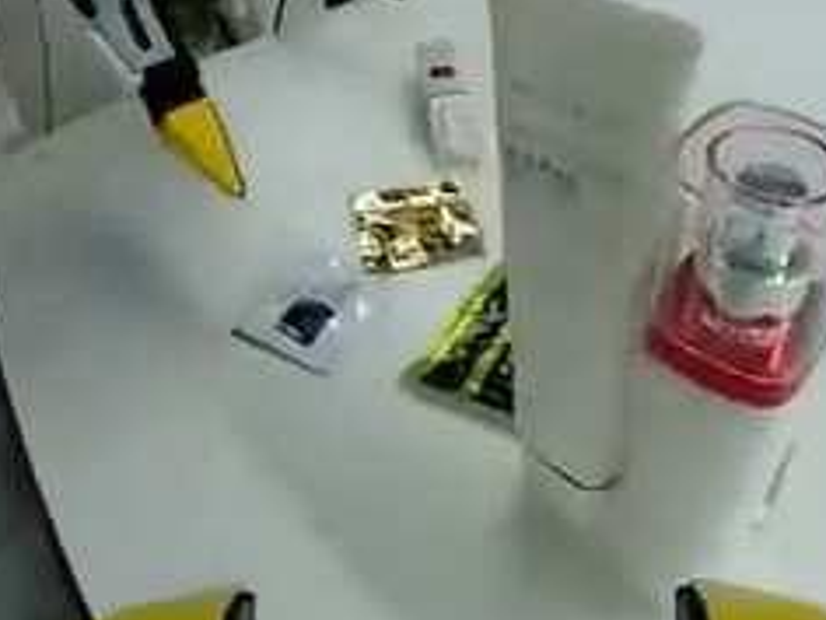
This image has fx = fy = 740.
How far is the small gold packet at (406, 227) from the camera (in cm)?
39.2
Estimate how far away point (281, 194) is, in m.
0.426
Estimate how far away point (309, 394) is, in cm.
31.2
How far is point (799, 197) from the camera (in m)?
0.125
